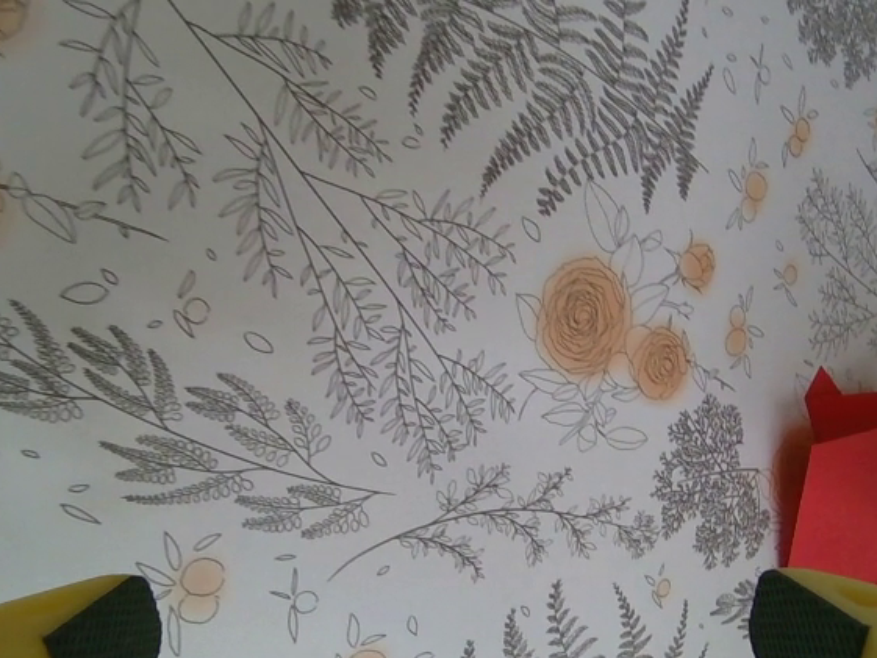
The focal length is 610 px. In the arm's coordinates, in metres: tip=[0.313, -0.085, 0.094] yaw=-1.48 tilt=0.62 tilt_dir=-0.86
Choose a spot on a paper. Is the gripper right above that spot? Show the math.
Paper: pixel (393, 327)
Where the gripper would land: (299, 477)
Error right in the picture ≈ 0.028 m
Error up in the picture ≈ 0.039 m
Picture right, in the arm's axes = (cos(yaw), sin(yaw)) = (cos(-1.48), sin(-1.48)) = (0.091, -0.996)
Picture up, in the arm's axes = (-sin(yaw), cos(yaw)) = (0.996, 0.091)
Move = error right × picture right + error up × picture up = 0.028 × (0.091, -0.996) + 0.039 × (0.996, 0.091) = (0.041, -0.024) m
Goal = tip + move = (0.313, -0.085) + (0.041, -0.024) = (0.354, -0.109) m
Length of the move = √(0.041² + (-0.024)²) = 0.048 m
Lined up (within 0.02 m)? 0.048 ≥ 0.02, so no
